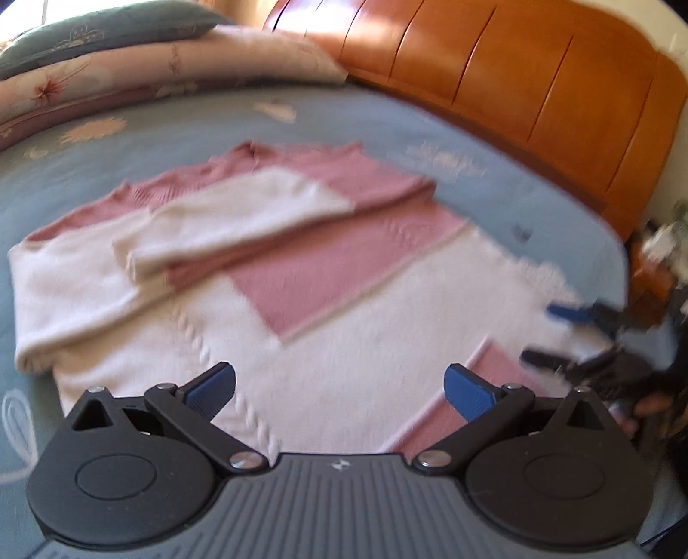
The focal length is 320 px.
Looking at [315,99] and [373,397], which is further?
[315,99]

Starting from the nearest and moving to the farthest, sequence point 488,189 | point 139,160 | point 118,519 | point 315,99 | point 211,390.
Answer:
point 118,519 < point 211,390 < point 139,160 < point 488,189 < point 315,99

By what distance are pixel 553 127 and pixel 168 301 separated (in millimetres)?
900

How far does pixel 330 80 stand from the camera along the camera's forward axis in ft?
2.888

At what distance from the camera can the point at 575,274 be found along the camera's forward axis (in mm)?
373

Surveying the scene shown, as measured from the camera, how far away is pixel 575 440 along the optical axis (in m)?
0.053

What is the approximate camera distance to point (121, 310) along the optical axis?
18.4 centimetres

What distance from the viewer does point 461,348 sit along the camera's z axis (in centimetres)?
23.0

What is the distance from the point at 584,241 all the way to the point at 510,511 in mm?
609

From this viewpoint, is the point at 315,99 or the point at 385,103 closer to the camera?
the point at 315,99

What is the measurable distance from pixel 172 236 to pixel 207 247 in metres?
0.039

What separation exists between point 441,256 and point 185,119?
20.61 inches

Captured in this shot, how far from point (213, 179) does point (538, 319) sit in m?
0.384

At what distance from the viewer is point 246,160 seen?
379 mm

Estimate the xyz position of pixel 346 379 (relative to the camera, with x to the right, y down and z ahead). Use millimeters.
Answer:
(4, 55, 194)

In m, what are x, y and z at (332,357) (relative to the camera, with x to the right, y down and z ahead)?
(-0.005, 0.043, 0.204)

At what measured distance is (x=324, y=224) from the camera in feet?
0.996

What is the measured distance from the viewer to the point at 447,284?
0.921 ft

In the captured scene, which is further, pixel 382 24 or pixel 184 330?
pixel 382 24

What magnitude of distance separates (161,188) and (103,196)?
0.251 ft

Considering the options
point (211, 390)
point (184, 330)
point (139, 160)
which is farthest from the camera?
point (139, 160)

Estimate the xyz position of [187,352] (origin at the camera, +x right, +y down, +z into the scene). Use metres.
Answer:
(-0.097, 0.039, 0.184)

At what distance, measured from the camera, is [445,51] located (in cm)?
73.2
